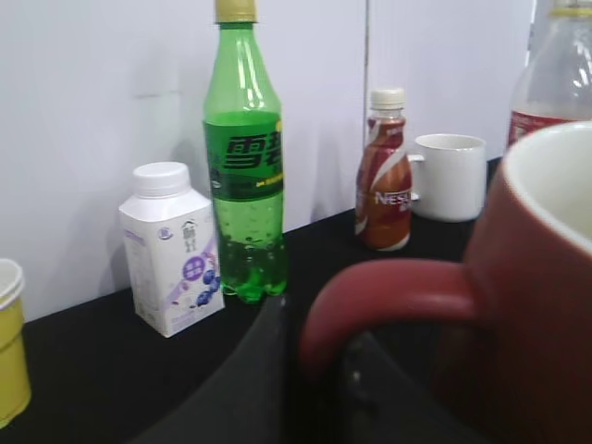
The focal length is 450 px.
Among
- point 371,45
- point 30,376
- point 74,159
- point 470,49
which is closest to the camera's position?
point 30,376

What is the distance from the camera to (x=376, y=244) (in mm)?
461

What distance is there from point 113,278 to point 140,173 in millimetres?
118

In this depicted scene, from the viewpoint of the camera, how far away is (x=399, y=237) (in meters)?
0.462

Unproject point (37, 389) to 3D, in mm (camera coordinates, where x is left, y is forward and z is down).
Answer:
(164, 291, 116)

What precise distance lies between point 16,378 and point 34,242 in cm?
11.6

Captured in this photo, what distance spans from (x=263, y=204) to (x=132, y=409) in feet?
0.534

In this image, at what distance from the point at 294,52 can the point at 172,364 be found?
31.7 cm

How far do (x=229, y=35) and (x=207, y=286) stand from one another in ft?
0.614

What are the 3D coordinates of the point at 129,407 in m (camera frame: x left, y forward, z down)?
(0.100, 0.276, 0.121)

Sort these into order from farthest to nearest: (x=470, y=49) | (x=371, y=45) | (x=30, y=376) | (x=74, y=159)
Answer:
(x=470, y=49), (x=371, y=45), (x=74, y=159), (x=30, y=376)

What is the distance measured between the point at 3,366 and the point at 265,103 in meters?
0.232

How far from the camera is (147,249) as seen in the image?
32.4 cm

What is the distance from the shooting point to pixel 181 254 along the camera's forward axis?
0.333 metres

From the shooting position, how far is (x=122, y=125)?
0.371 m

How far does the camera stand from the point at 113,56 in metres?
0.355

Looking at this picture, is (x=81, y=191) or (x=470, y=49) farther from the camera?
(x=470, y=49)

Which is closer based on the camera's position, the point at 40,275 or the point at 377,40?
the point at 40,275

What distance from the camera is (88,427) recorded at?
0.861 ft

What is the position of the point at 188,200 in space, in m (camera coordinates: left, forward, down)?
(0.080, 0.336, -0.005)

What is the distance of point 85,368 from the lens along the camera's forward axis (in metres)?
0.309

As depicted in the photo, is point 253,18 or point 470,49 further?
point 470,49

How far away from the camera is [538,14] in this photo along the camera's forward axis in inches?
30.62
